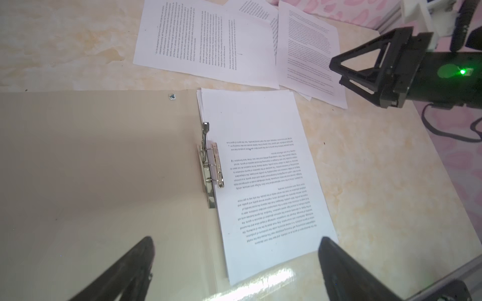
[INFO] finger-to-beige folder located at column 91, row 169 gap: 0.247 meters.
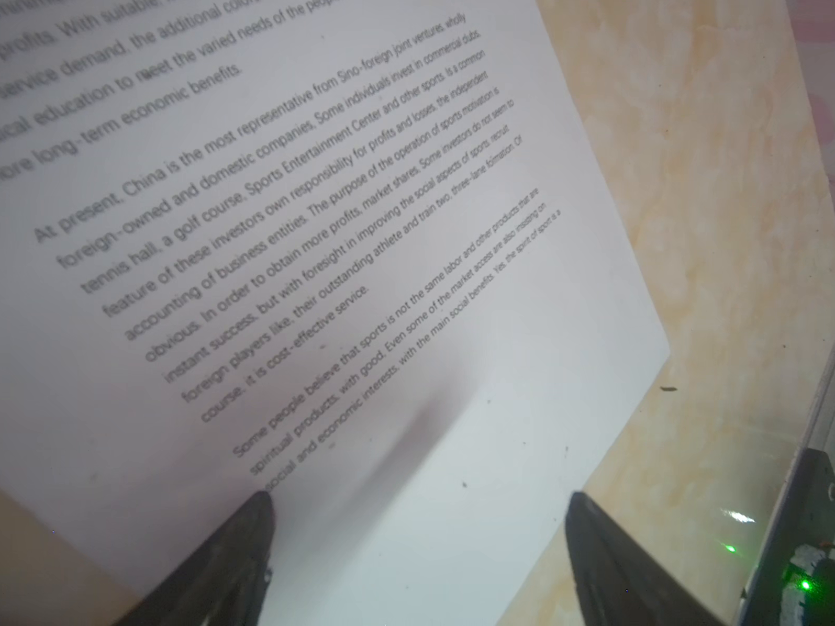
[INFO] finger-to-printed loose sheet located at column 307, row 215 gap: 0.083 meters.
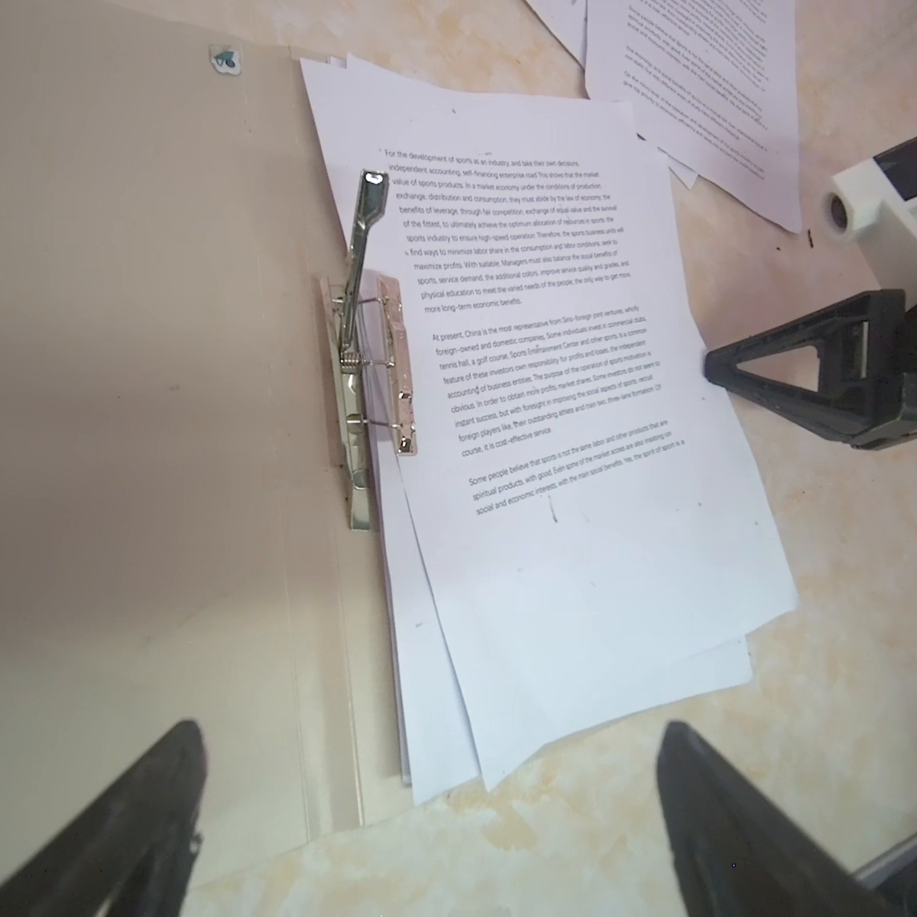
[INFO] finger-to-opened beige folder gap: 0.172 meters.
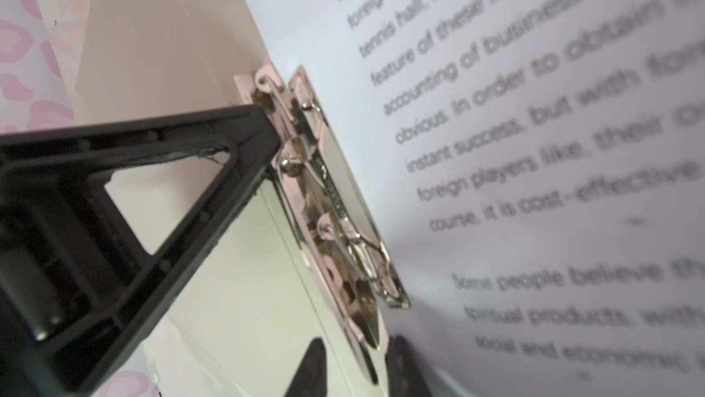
[INFO] finger-to-clip located at column 333, row 203 gap: 0.042 meters.
